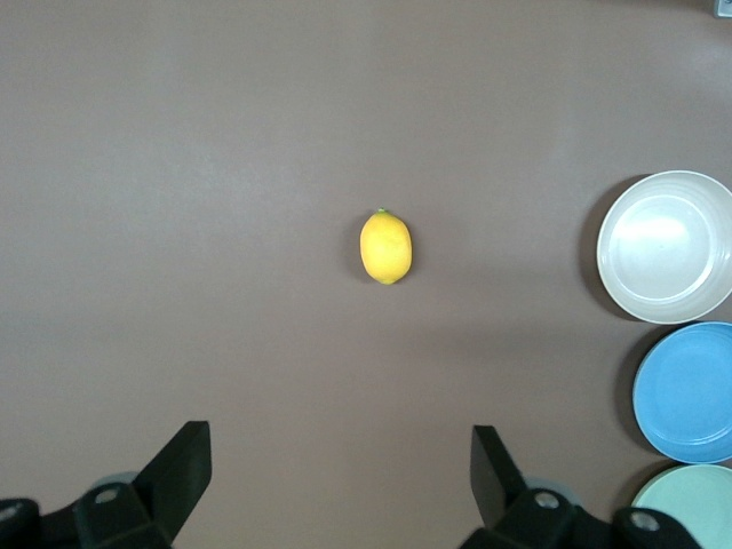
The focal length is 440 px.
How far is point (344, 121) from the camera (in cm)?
56.5
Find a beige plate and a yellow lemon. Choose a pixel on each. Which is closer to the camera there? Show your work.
Beige plate: pixel (667, 247), depth ≈ 58.0 cm
Yellow lemon: pixel (387, 247), depth ≈ 52.3 cm
Depths: 52.3 < 58.0
Closer to the camera: yellow lemon
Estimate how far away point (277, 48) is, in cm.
55.4
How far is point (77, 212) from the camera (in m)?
0.569
